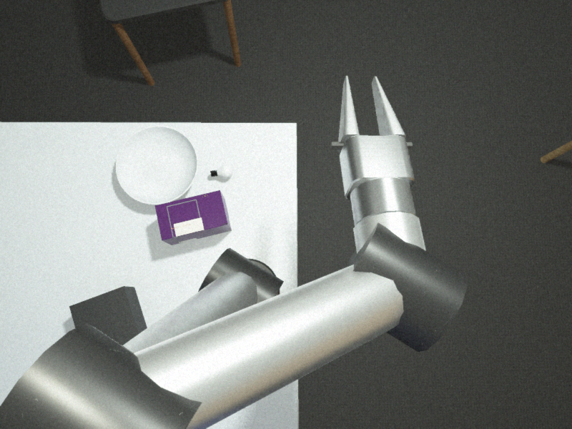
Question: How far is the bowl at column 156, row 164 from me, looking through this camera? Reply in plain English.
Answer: I'd estimate 925 millimetres.

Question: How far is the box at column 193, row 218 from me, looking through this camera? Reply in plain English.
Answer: I'd estimate 830 millimetres.

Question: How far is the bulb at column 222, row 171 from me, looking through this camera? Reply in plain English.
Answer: I'd estimate 900 millimetres.

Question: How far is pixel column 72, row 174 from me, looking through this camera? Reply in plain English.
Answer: I'd estimate 923 millimetres.

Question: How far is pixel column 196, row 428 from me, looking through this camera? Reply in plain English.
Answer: I'd estimate 325 millimetres.

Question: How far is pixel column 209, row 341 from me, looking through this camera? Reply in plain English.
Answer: I'd estimate 343 millimetres.

